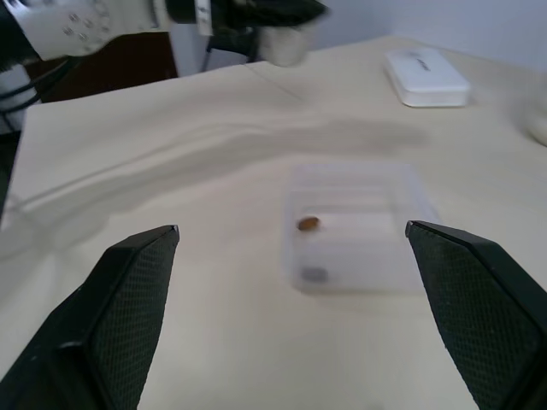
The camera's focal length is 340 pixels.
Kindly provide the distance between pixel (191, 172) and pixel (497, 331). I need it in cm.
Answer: 34.6 cm
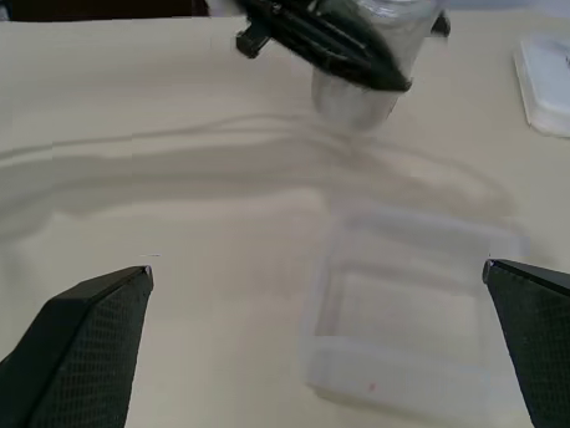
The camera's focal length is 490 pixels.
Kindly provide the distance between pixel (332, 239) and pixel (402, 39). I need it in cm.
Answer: 13.4 cm
